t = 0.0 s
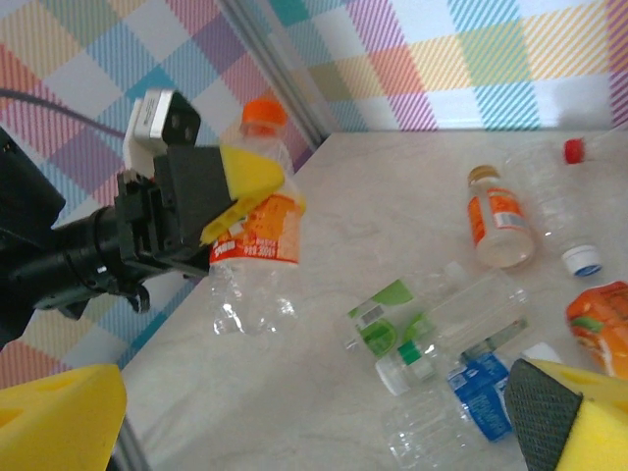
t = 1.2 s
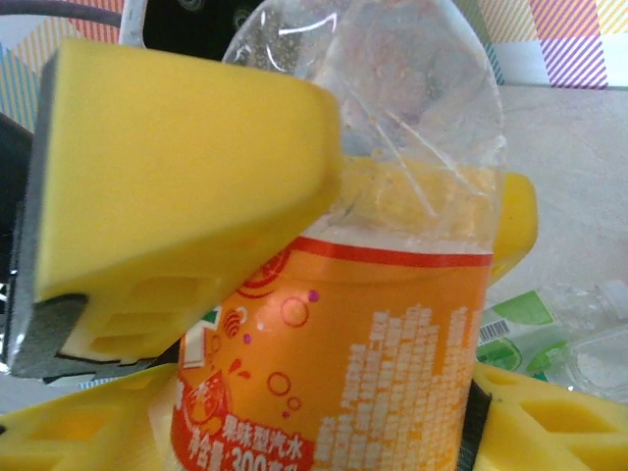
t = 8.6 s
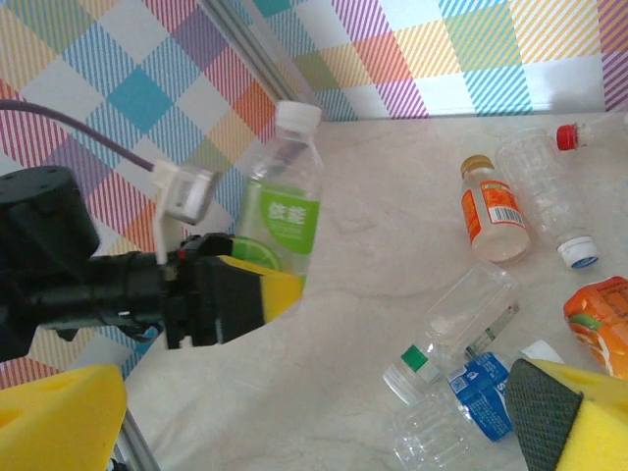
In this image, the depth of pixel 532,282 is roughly 0.412 metres.
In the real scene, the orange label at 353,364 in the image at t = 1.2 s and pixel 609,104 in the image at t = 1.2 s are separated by 0.636 metres, point to point.
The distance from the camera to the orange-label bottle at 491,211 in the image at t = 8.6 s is 0.419 metres.
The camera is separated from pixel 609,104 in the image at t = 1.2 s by 0.512 metres.
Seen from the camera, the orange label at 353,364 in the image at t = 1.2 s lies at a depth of 0.053 metres.
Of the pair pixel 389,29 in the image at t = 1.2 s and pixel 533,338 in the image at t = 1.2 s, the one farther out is pixel 533,338 in the image at t = 1.2 s.
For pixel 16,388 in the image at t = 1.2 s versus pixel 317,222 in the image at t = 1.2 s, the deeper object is pixel 16,388 in the image at t = 1.2 s.
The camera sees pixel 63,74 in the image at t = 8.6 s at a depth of 0.624 metres.
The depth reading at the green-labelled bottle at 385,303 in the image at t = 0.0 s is 0.431 metres.
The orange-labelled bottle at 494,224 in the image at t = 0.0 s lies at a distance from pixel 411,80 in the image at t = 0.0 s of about 0.351 metres.
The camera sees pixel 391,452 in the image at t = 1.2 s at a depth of 0.059 metres.
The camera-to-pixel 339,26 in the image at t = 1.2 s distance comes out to 0.062 metres.
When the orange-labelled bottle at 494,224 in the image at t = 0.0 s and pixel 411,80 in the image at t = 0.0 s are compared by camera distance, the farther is pixel 411,80 in the image at t = 0.0 s.
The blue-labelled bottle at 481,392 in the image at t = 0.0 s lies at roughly 0.314 metres from the camera.
